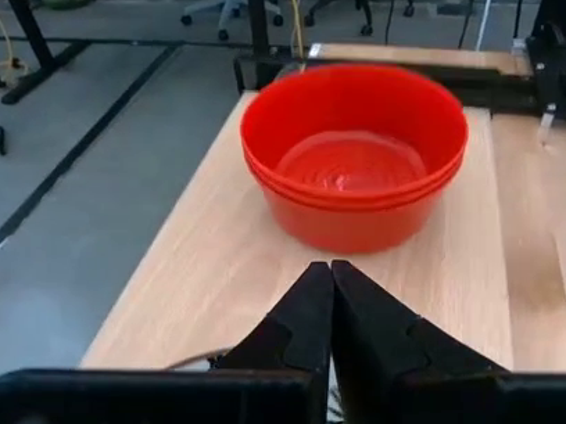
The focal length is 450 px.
Now determine: the red bowls seen at (348, 225) or the point at (118, 275), which is farther from the camera? Reply in plain English.
Comparing how far the red bowls seen at (348, 225) and the point at (118, 275) are from the camera, the farther is the point at (118, 275).

